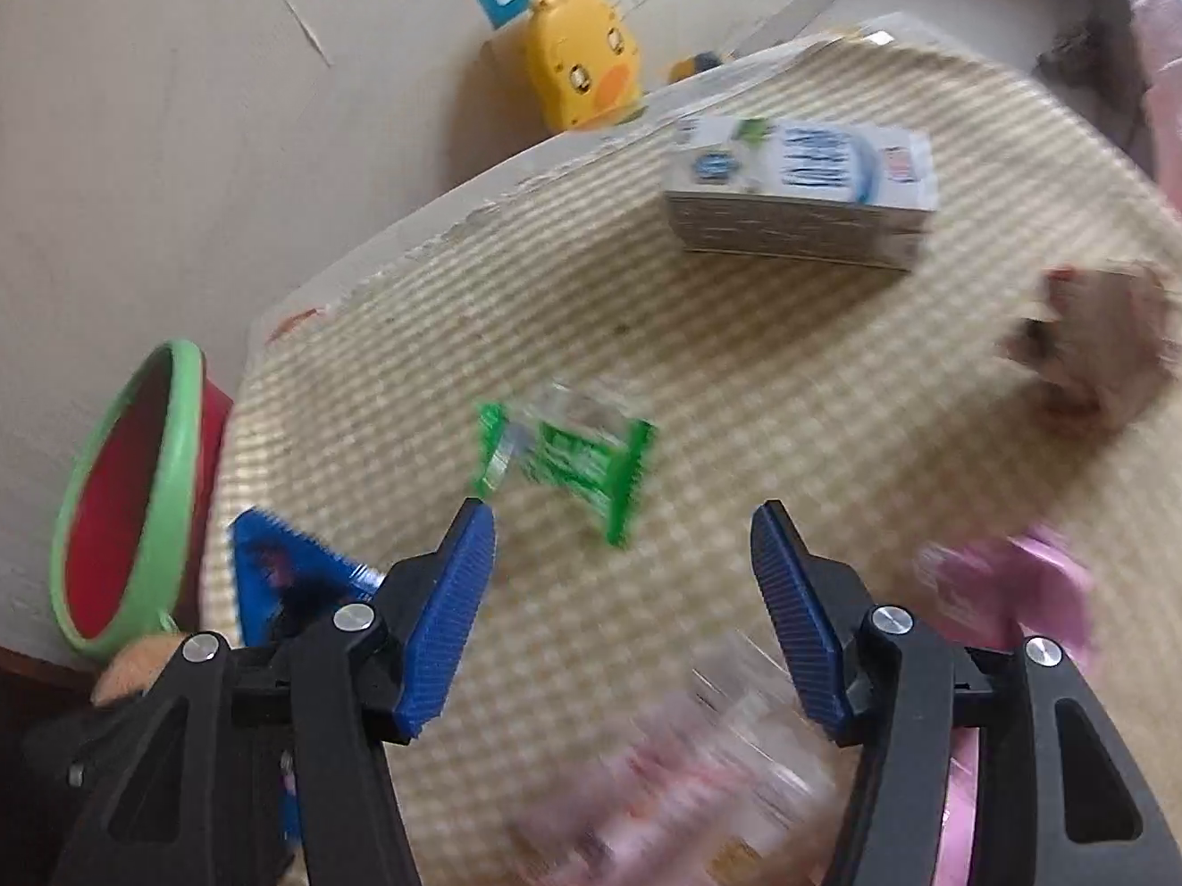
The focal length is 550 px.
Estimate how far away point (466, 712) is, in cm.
17.0
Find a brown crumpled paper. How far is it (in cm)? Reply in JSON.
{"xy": [1094, 346], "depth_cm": 12.4}
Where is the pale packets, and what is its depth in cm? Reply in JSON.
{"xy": [692, 785], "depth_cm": 12.1}
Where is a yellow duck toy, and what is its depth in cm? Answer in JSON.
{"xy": [580, 56], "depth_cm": 57.6}
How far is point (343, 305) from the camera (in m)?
0.29
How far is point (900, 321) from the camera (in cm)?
19.8
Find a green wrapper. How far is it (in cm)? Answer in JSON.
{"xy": [571, 450], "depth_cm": 17.2}
